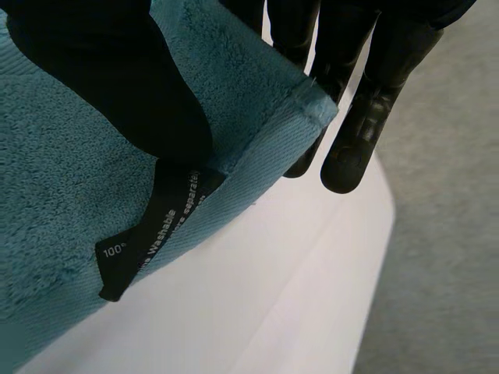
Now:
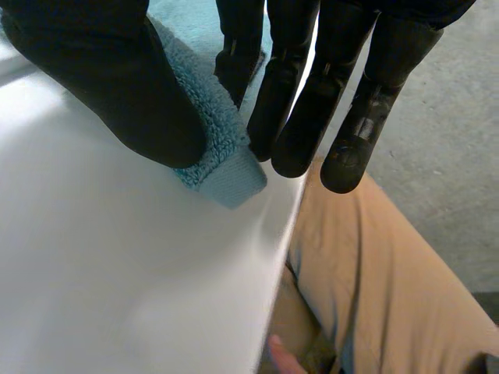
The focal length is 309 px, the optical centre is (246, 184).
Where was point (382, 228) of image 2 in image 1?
out of view
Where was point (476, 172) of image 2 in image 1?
out of view
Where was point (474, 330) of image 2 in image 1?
out of view
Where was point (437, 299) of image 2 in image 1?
out of view
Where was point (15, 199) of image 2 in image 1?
out of view
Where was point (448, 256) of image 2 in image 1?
out of view
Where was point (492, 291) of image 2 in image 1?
out of view
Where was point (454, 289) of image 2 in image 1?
out of view
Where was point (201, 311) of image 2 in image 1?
out of view
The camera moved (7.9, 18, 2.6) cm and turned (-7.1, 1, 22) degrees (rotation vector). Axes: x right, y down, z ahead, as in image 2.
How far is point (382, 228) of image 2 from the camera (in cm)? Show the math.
Same point in image 1: out of view, so can't triangulate
Depth by eye ≈ 34.8 cm
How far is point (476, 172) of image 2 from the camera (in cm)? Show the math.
Same point in image 1: out of view, so can't triangulate
Depth by eye ≈ 68.7 cm
